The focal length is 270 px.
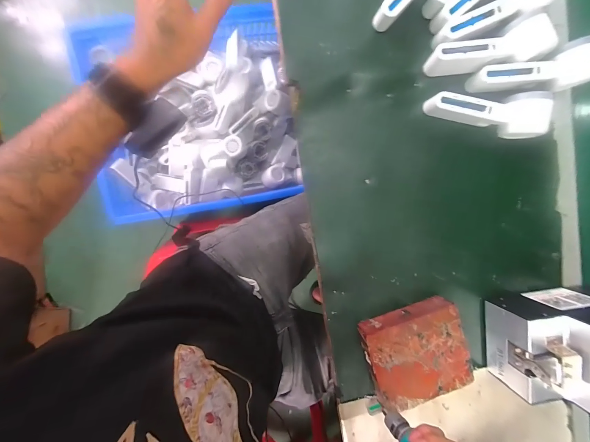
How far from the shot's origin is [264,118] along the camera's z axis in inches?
29.19

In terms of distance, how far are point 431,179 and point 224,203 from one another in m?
0.484

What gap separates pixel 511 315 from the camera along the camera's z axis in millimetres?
382

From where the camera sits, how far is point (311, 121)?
381 millimetres

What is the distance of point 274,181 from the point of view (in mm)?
765

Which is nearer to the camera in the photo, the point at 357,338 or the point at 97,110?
the point at 97,110

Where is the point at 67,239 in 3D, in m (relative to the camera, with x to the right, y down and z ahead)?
(-0.757, 0.061, 0.899)

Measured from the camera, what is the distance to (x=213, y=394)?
0.819ft

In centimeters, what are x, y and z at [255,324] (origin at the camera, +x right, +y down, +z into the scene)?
(-6.9, 18.0, 47.0)

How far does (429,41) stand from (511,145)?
191 millimetres

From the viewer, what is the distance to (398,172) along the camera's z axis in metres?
0.384

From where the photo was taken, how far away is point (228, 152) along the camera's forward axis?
71.2cm

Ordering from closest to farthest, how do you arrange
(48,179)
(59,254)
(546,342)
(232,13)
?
(48,179), (546,342), (232,13), (59,254)

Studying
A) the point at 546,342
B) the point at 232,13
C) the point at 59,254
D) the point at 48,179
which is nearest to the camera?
the point at 48,179

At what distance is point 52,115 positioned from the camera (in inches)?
10.55

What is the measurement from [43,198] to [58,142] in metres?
0.057

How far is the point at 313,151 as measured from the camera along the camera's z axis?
387mm

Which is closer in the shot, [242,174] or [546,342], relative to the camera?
[546,342]

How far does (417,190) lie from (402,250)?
0.090 meters

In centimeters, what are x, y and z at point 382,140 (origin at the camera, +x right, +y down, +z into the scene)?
(12.4, -11.4, 38.3)

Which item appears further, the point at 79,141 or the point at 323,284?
the point at 323,284

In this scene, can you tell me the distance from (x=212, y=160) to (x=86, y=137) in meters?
0.379

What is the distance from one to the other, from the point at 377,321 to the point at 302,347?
0.226 meters
